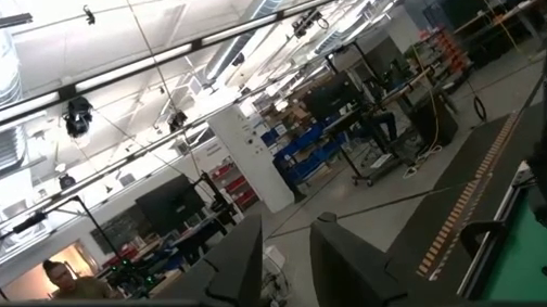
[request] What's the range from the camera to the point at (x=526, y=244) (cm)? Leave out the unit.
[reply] 57.6
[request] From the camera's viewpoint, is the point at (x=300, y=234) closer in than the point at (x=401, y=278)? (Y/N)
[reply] N
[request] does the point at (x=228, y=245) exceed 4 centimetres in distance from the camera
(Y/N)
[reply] Y
